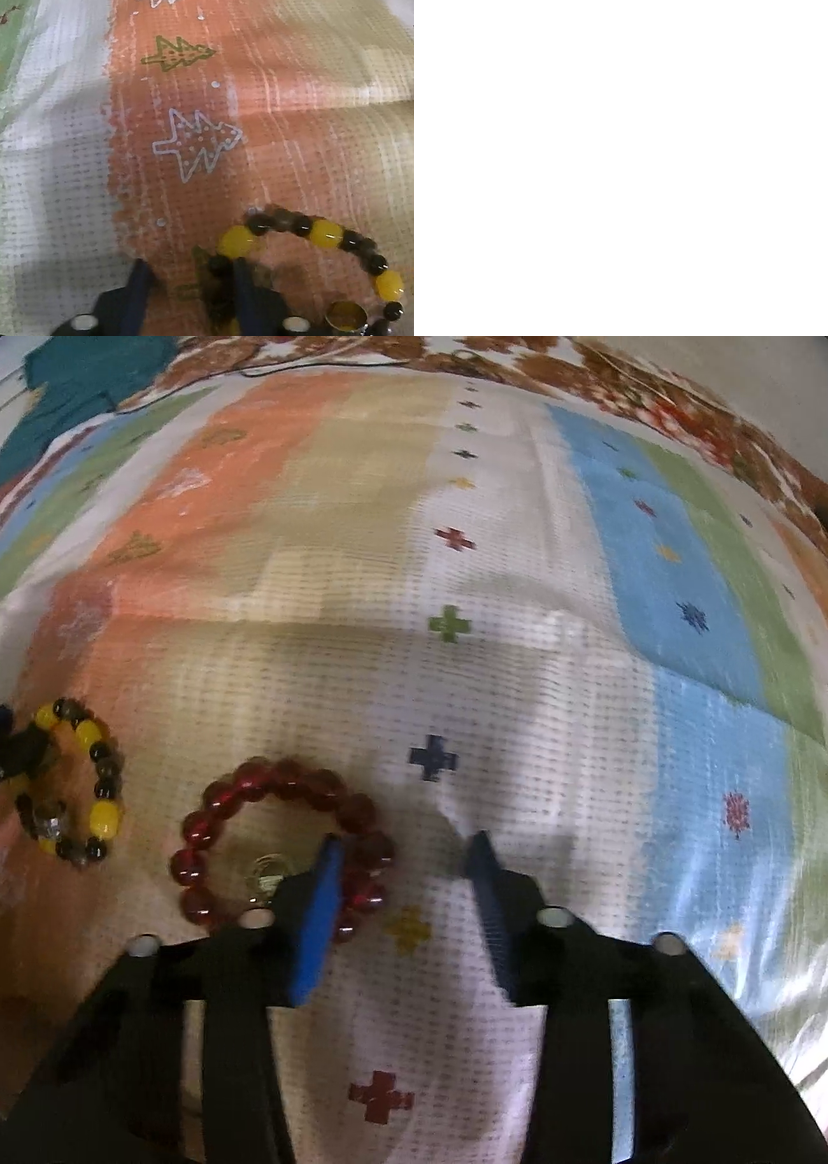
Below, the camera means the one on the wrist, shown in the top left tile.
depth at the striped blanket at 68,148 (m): 0.13
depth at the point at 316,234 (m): 0.12
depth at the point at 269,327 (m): 0.07
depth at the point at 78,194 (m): 0.13
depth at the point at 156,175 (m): 0.13
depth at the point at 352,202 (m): 0.13
